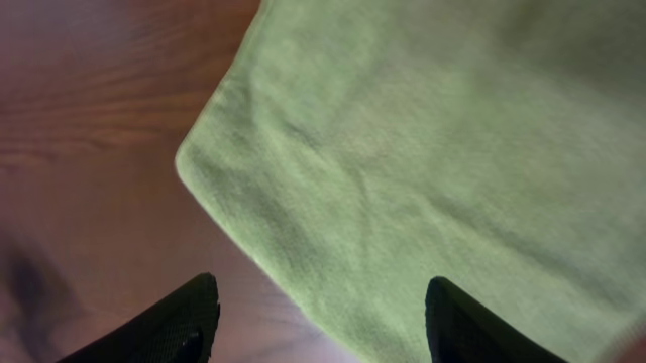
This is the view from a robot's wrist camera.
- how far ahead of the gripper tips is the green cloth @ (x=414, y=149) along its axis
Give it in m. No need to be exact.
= 0.13
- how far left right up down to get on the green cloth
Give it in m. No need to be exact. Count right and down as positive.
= (+0.06, +0.00)
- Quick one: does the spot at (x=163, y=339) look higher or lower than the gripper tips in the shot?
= lower
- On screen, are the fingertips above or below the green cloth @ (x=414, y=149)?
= below
